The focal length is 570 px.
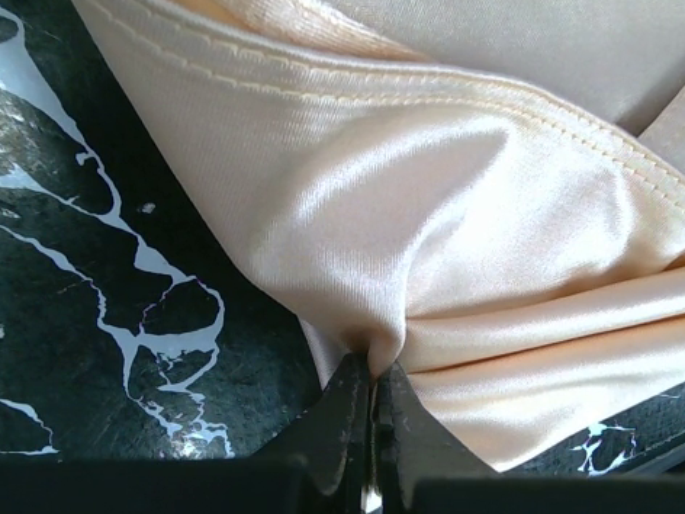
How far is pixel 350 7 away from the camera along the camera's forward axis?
0.110 metres

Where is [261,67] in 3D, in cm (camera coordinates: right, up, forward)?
(-1.4, 3.4, 10.7)

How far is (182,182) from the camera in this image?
0.383 ft

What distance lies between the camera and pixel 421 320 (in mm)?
140

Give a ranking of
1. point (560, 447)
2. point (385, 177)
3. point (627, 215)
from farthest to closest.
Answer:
point (560, 447) → point (627, 215) → point (385, 177)

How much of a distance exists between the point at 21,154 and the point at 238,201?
0.039 m

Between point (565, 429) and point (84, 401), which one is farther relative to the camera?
point (565, 429)

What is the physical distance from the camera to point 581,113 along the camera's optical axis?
13.1 centimetres

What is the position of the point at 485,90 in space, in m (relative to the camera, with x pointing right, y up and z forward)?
(0.031, 0.035, 0.121)

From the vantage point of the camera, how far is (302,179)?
0.117 m

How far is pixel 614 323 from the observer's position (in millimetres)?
149

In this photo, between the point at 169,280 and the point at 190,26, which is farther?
the point at 169,280

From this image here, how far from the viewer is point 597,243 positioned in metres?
0.144

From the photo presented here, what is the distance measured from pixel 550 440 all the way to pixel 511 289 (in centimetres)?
5.2

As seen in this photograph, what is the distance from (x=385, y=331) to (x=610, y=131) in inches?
2.87

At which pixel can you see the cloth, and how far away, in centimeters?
(378, 365), 13.3 centimeters

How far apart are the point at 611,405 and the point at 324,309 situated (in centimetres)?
9.7

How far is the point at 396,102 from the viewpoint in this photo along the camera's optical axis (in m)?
0.118
